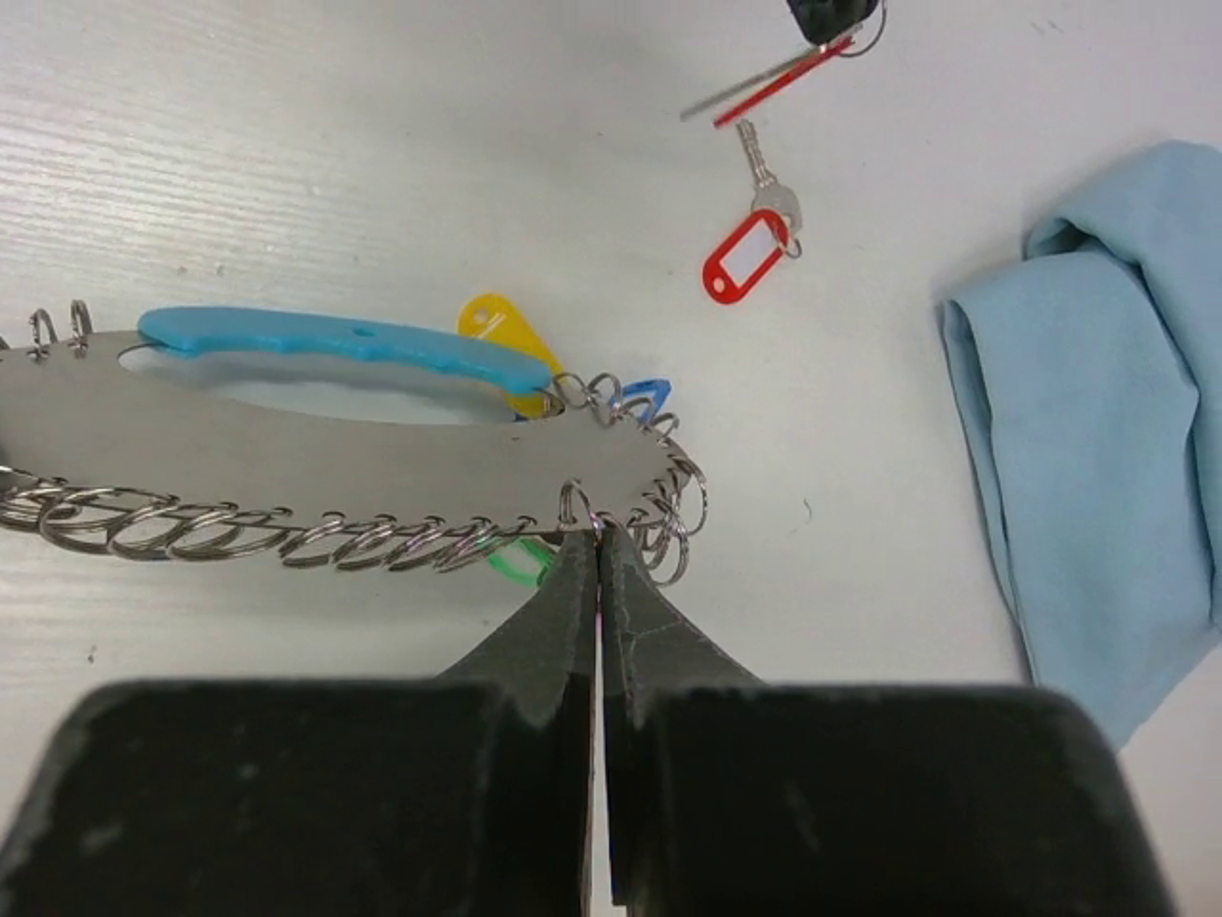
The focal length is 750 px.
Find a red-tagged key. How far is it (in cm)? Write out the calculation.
Location: (753, 249)
Opposite edges: (727, 238), (764, 274)
Size in the image = sqrt((764 - 727)**2 + (274 - 238)**2) = 52 px
Actual size ~ 2.2 cm
Depth = focal length * actual size / size in the image = 750 * 2.2 / 52 = 31.7 cm
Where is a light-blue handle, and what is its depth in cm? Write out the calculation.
Location: (184, 329)
Opposite edges: (140, 323), (548, 369)
Size in the image = sqrt((548 - 140)**2 + (369 - 323)**2) = 411 px
Actual size ~ 11.9 cm
Depth = focal length * actual size / size in the image = 750 * 11.9 / 411 = 21.7 cm
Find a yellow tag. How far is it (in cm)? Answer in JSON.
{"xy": [489, 316], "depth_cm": 26.0}
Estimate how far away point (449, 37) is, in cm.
25.3
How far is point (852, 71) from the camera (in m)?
0.335
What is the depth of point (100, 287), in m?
0.210
